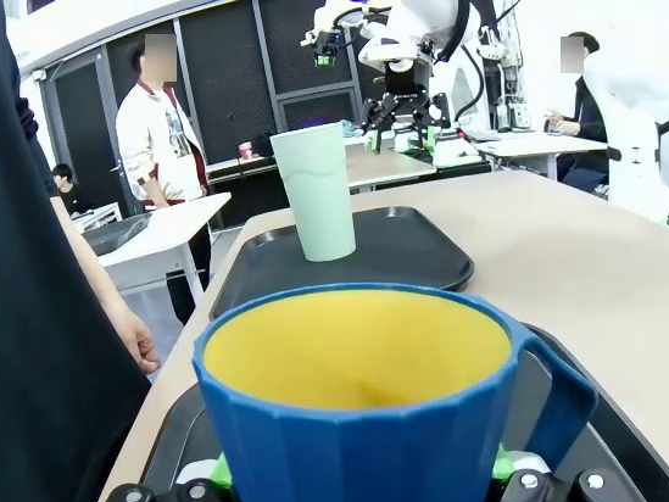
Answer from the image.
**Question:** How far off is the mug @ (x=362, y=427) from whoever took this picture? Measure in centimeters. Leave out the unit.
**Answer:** 6.9

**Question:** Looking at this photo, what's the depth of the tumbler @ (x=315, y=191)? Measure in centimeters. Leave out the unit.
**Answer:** 49.2

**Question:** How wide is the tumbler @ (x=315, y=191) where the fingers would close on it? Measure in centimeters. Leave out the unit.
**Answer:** 7.4

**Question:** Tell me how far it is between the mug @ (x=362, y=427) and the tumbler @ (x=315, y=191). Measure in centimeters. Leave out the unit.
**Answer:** 45.1

